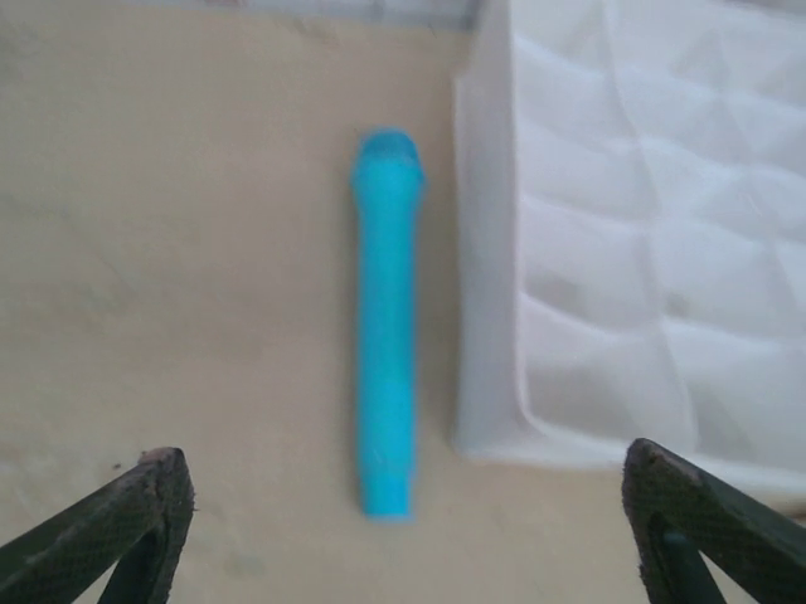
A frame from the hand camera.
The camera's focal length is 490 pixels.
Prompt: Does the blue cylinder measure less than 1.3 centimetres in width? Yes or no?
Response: No

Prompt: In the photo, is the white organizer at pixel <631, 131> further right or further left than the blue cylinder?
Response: right

